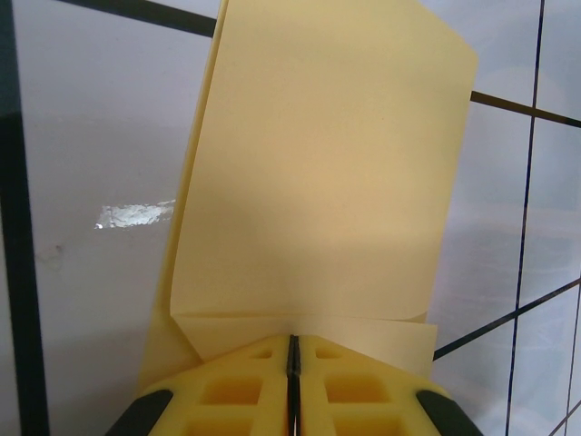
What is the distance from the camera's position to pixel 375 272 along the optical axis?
4.40 inches

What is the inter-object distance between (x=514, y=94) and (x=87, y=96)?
168 mm

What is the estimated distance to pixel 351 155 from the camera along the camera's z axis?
10.1 cm

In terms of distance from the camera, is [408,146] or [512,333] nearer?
[408,146]

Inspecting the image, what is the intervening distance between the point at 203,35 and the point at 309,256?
5.7 cm

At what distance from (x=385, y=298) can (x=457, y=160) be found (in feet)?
0.199

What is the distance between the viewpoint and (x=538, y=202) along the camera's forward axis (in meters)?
0.185

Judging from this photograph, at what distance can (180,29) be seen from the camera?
0.232ft

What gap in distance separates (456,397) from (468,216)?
0.258ft

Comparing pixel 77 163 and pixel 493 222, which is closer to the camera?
pixel 77 163

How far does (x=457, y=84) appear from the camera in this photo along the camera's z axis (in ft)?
0.425

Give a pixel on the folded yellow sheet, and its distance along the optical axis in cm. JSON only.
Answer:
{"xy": [318, 163], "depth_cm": 9.4}

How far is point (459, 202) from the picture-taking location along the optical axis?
0.139 meters

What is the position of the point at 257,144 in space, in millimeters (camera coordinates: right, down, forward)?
(-7, -17, 83)

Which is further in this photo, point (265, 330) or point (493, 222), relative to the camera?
point (493, 222)

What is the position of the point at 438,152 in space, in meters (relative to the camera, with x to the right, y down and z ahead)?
(0.053, -0.024, 0.126)

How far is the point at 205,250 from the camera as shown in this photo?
78mm

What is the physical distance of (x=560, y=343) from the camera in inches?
9.04
